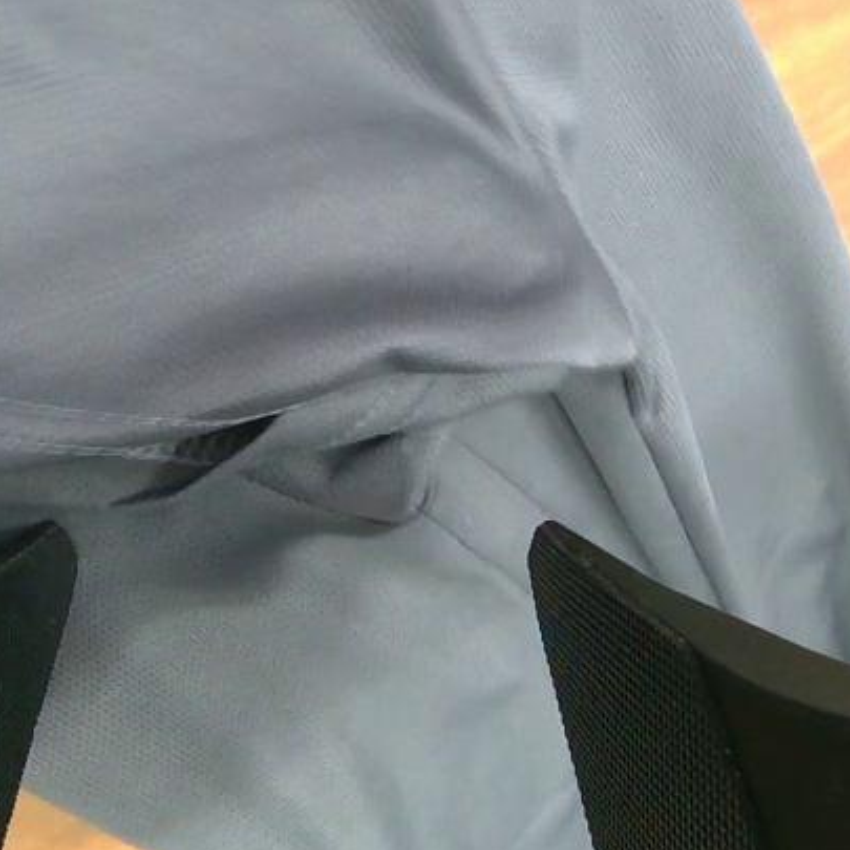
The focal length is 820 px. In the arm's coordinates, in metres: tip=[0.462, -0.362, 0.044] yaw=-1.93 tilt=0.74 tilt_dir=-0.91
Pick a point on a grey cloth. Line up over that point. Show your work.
Grey cloth: pixel (433, 210)
Going straight down, the gripper lands at: (249, 501)
Gap right in the picture: about 0.036 m
Gap up in the picture: about 0.058 m
Picture right, in the arm's axes = (cos(yaw), sin(yaw)) = (cos(-1.93), sin(-1.93)) = (-0.352, -0.936)
Picture up, in the arm's axes = (-sin(yaw), cos(yaw)) = (0.936, -0.352)
Move = gap right * picture right + gap up * picture up = 0.036 * (-0.352, -0.936) + 0.058 * (0.936, -0.352) = (0.042, -0.054) m
New position = tip + move = (0.462, -0.362) + (0.042, -0.054) = (0.504, -0.416) m
Length of the move = sqrt(0.042^2 + (-0.054)^2) = 0.068 m
Already lined up (within 0.02 m)? 0.068 >= 0.02, so no
